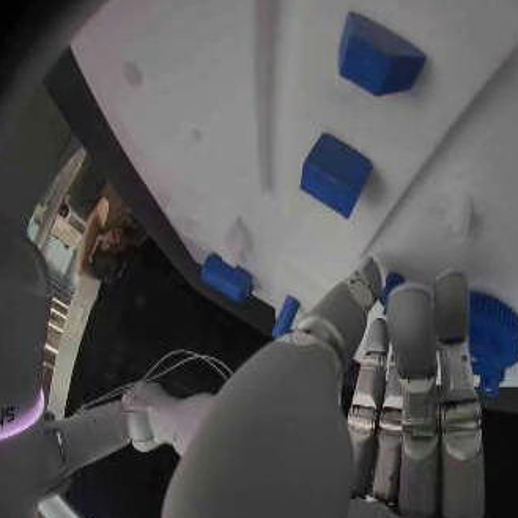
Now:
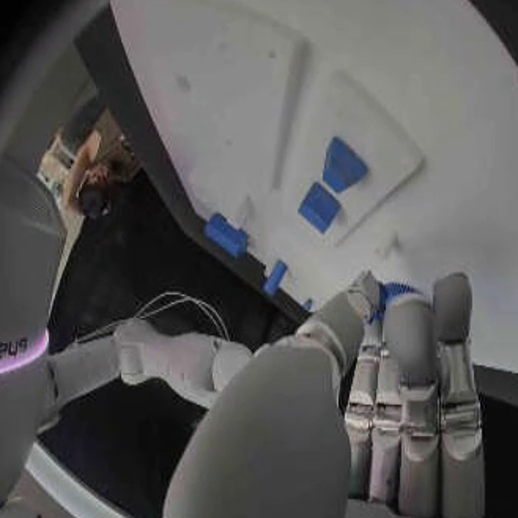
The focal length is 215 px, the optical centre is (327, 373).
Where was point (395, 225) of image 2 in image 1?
[466, 185]
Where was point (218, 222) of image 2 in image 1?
[213, 264]
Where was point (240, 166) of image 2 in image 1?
[217, 167]
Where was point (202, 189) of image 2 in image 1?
[186, 222]
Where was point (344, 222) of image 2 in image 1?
[378, 199]
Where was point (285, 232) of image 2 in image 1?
[291, 253]
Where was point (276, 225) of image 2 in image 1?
[278, 248]
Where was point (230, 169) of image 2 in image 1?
[208, 178]
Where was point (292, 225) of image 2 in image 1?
[298, 239]
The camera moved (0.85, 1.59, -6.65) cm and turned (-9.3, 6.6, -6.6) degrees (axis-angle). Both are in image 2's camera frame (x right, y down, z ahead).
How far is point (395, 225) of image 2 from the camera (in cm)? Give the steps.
In image 1: (466, 185)
Lens distortion: too large to triangulate
Estimated depth ≈ 12.2 cm
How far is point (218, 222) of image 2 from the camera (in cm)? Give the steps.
In image 1: (213, 264)
Lens distortion: too large to triangulate
Estimated depth ≈ 24.5 cm
